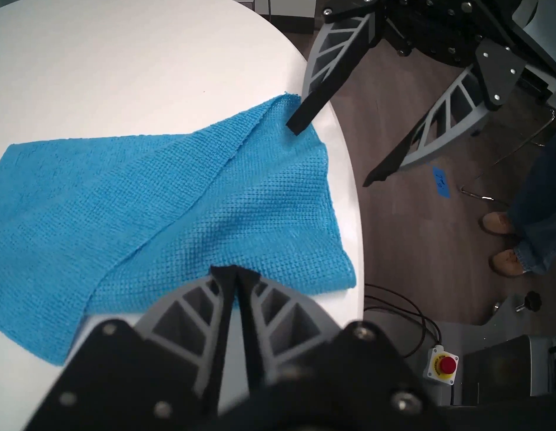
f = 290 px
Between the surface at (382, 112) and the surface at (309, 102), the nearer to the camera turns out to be the surface at (309, 102).
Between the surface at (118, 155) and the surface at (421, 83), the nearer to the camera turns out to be the surface at (118, 155).
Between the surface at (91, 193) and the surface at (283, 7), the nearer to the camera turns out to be the surface at (91, 193).
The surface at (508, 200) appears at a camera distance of 1135 millimetres.
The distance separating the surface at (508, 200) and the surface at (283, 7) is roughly 1561 millimetres.
